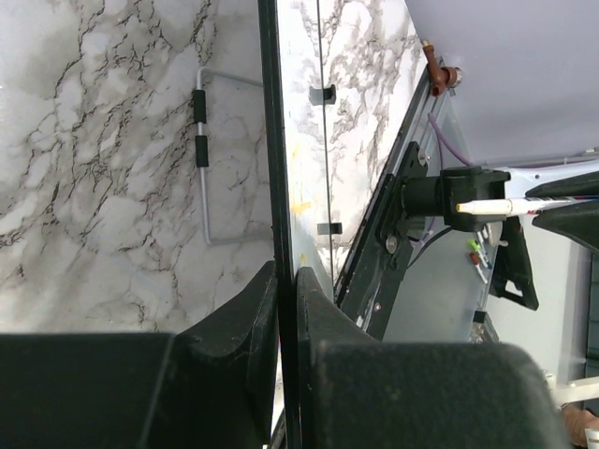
Weighing point (43, 15) against point (157, 279) for camera distance, the nearer is point (43, 15).
Comparing point (378, 191) with point (168, 213), the nearer to the camera is point (168, 213).
Of point (450, 38) and point (115, 314), the lower depth value goes to point (115, 314).
Point (89, 116) has a depth from the camera of 0.248 metres.
Between point (43, 15) and point (168, 213), the distance is 0.149 metres.
The direct distance between point (157, 279) and point (450, 38) works out to 0.655 metres.
